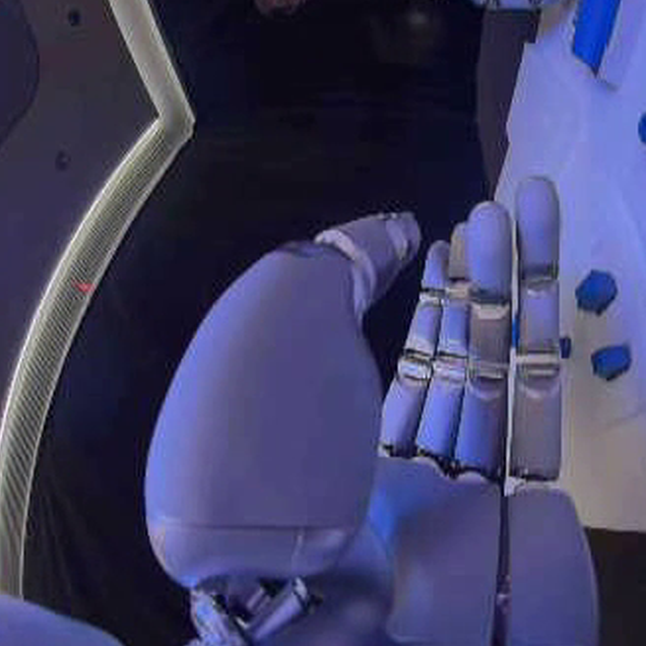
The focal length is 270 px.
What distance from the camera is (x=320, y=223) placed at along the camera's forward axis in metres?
0.796

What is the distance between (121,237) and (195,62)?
2.674ft

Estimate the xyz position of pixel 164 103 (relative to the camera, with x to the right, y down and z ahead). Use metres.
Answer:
(-0.920, -0.947, 1.168)

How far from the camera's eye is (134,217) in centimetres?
121.8

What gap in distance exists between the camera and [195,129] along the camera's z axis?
127.7 centimetres

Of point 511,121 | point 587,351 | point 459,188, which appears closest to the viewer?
point 587,351

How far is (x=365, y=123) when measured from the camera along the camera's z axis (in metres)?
0.865

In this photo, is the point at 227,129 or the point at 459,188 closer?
the point at 459,188

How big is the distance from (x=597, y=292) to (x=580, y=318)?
0.044 metres

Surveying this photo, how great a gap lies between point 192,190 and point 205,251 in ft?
1.142

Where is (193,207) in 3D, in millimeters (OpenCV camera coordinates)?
(-558, -380, 1040)

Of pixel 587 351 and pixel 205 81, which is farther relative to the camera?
pixel 205 81

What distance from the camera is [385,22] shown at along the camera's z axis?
0.650 m

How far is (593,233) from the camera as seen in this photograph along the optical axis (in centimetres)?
11.1

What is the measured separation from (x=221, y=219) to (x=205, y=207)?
0.424ft

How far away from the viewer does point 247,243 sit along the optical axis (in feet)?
2.867

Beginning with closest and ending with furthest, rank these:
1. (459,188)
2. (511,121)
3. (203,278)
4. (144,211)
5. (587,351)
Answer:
(587,351)
(511,121)
(459,188)
(203,278)
(144,211)

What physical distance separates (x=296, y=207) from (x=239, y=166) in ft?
1.253

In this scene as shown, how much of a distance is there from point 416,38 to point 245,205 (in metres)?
0.763

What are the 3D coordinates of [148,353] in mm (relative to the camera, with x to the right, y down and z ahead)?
(-660, 100, 909)

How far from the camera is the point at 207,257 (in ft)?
3.028

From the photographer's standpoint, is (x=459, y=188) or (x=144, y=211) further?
(x=144, y=211)

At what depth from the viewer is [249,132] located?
107.4 centimetres
